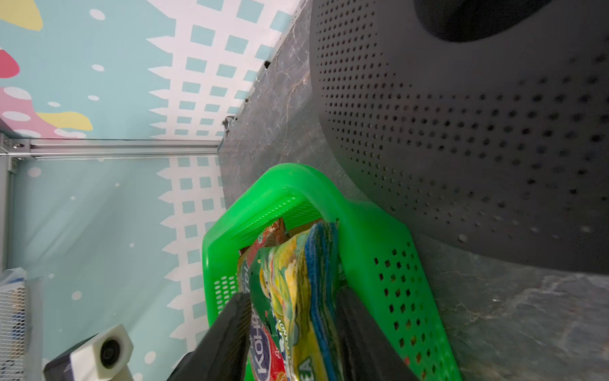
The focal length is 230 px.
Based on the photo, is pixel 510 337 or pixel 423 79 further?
pixel 510 337

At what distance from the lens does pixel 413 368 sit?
0.123m

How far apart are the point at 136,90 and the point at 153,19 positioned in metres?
0.160

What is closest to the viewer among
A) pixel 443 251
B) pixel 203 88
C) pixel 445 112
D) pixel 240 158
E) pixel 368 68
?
pixel 445 112

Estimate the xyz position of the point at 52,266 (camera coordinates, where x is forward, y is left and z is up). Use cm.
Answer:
(44.1, 51.2, -14.3)

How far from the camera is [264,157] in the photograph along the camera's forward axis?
0.384 meters

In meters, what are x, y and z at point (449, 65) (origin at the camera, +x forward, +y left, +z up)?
(0.091, -0.057, 0.046)

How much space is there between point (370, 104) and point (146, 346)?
651 millimetres

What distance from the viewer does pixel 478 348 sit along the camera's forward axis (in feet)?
0.499

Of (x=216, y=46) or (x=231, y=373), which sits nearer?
(x=231, y=373)

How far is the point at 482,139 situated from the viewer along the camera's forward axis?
0.280 ft

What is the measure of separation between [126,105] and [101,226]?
0.270 metres

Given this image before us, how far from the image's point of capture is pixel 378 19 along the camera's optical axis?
11.4 cm

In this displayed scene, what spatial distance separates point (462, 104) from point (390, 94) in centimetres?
3.3

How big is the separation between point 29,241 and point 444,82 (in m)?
0.707

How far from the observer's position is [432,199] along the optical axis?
10.2cm

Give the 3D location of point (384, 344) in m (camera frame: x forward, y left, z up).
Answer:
(0.075, -0.025, -0.045)

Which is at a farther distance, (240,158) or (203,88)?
(240,158)

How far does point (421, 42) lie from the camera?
0.099m

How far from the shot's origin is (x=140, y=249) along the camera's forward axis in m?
0.527

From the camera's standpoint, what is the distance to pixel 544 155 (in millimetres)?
73

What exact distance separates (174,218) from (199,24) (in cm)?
44.9

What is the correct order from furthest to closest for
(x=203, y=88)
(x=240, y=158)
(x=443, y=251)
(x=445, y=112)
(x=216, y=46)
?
(x=240, y=158)
(x=203, y=88)
(x=216, y=46)
(x=443, y=251)
(x=445, y=112)
